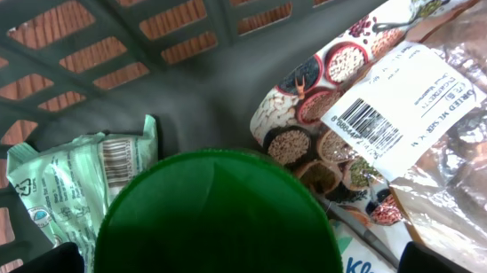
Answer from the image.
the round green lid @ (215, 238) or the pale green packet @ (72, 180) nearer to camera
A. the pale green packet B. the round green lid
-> B
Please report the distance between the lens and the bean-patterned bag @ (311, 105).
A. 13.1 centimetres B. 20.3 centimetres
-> A
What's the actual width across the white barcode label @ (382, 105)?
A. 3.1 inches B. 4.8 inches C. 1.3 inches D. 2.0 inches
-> D
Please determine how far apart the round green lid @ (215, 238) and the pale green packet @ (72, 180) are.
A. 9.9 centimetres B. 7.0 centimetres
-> A
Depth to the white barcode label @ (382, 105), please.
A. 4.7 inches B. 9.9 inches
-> A
